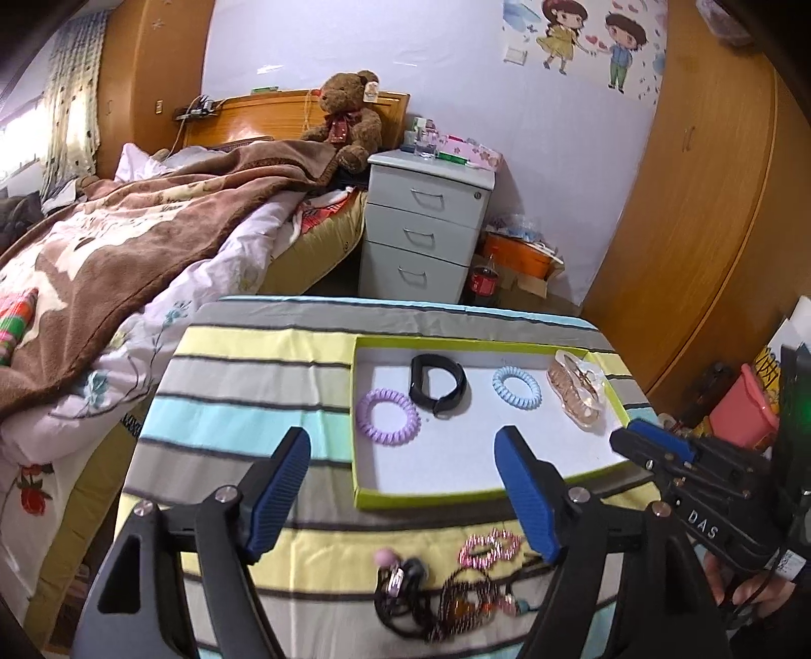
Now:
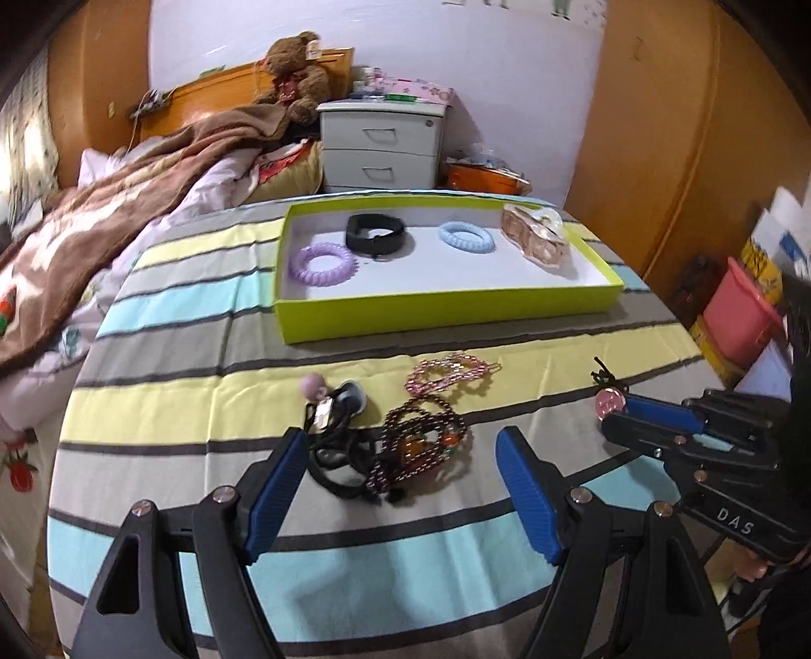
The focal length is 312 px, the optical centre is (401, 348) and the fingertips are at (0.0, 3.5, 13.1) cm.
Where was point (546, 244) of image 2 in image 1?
[587, 408]
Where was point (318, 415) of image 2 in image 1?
[391, 583]
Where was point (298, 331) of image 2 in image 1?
[369, 505]
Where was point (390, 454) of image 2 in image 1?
[445, 617]
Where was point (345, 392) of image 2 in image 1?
[413, 568]
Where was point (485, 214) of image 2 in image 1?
[536, 357]
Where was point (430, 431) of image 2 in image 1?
[471, 591]
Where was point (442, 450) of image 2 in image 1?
[480, 613]
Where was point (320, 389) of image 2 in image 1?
[393, 564]
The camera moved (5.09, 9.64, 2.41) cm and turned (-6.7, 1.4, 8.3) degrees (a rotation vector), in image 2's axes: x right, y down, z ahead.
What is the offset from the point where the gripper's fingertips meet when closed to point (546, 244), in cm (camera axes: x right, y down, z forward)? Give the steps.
In image 1: (587, 408)
Lens distortion: too large to triangulate
Depth by eye ≈ 25.1 cm
Right of the camera ≈ 13.3 cm
Down from the camera ≈ -9.6 cm
From the fingertips = (right, down, depth) - fingertips = (13.3, -9.6, 25.1) - (0.0, 3.5, 13.1) = (13.3, -13.1, 12.0) cm
Between the fingers? no
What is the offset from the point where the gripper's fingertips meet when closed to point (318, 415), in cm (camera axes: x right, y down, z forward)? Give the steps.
In image 1: (391, 583)
Lens distortion: too large to triangulate
Depth by eye ≈ 15.1 cm
Right of the camera ≈ -4.2 cm
Down from the camera ≈ 3.3 cm
From the fingertips = (right, down, depth) - fingertips = (-4.2, 3.3, 15.1) - (0.0, 3.5, 13.1) = (-4.2, -0.2, 2.0) cm
Between the fingers? no
